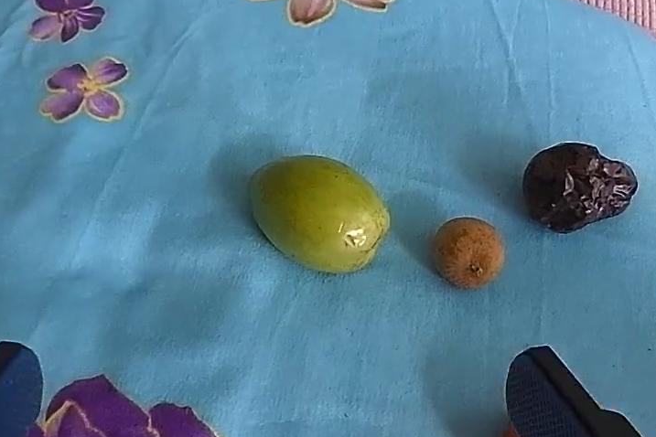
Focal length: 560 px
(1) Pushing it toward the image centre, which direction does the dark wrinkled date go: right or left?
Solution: left
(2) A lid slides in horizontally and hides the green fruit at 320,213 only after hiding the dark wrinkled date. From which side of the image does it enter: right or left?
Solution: right
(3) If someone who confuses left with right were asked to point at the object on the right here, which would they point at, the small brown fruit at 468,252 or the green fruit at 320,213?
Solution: the green fruit
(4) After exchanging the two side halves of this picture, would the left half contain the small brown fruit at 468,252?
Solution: yes
